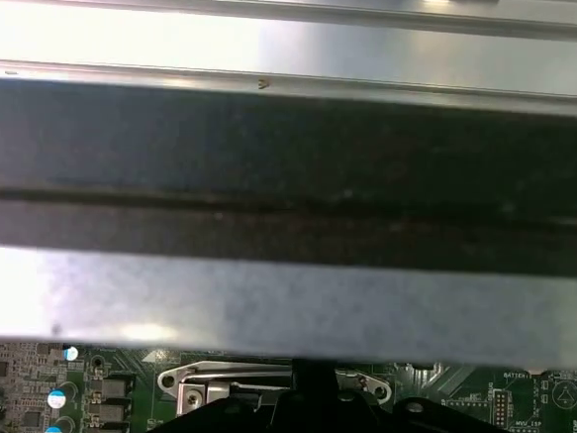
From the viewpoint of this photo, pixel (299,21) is 8.4 in away.
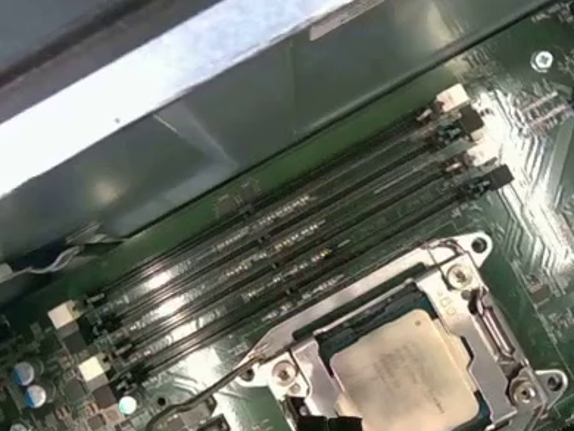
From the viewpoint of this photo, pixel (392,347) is 7.8 in away.
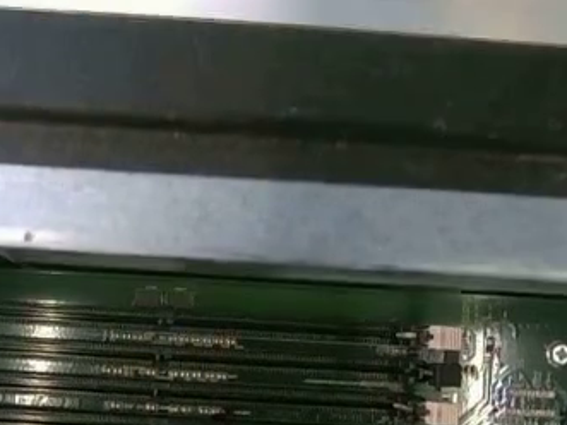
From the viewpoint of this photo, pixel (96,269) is 7.7 in away.
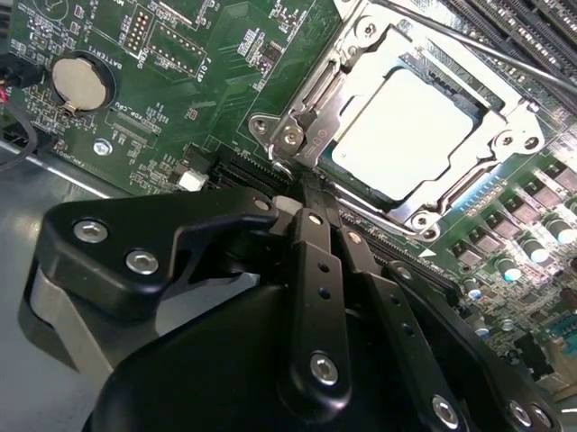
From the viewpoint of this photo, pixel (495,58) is 4.9 in away.
